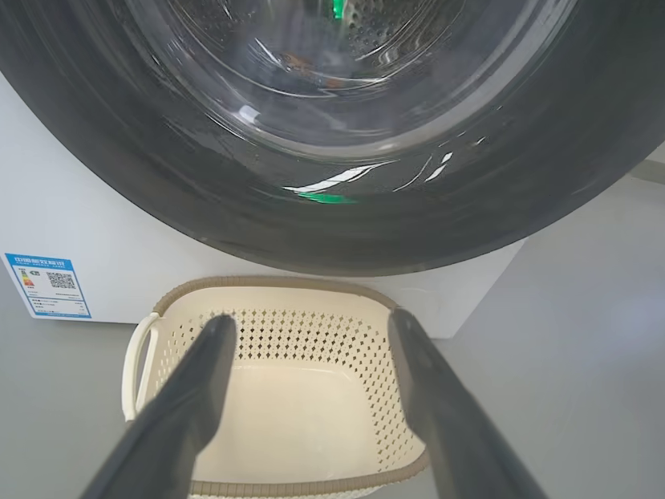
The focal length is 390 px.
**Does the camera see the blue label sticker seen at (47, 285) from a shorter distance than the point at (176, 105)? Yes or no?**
no

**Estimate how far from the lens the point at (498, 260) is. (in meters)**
0.467 meters

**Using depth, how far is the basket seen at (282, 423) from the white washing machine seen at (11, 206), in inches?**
14.1 inches

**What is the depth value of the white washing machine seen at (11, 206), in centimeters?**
34.4 centimeters

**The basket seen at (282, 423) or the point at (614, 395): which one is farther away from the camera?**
the point at (614, 395)

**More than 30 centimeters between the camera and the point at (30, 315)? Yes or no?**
yes

